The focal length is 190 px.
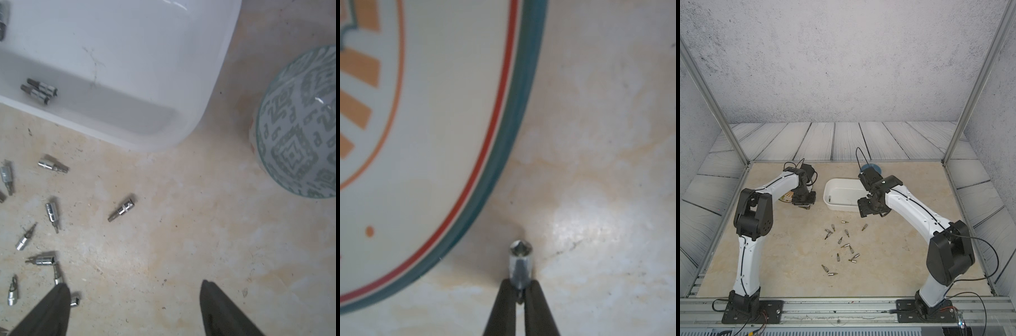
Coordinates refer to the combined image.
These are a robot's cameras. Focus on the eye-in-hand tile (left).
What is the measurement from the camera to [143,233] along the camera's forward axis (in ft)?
0.75

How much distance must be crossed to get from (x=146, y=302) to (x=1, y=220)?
0.21 meters

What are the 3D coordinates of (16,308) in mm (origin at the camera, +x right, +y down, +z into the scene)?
(-203, 176, 213)

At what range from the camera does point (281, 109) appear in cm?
22.8

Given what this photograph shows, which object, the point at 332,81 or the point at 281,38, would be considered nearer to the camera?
the point at 332,81

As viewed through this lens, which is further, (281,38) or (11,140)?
(281,38)

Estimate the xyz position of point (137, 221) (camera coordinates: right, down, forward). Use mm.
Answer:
(-39, 62, 227)

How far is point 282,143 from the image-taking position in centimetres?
23.5

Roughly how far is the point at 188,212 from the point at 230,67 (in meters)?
0.16

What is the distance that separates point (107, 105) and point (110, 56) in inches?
1.95

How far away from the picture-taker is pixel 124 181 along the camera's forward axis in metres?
0.22

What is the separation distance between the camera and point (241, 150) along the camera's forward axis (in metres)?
0.24

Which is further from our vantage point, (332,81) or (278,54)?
(278,54)

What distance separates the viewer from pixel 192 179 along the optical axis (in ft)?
0.76

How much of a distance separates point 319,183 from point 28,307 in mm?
363

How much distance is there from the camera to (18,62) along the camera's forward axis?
7.61 inches

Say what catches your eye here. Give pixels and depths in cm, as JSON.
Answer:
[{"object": "grey-green patterned bowl", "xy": [330, 122], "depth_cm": 22.8}]

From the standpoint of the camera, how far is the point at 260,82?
0.23 metres
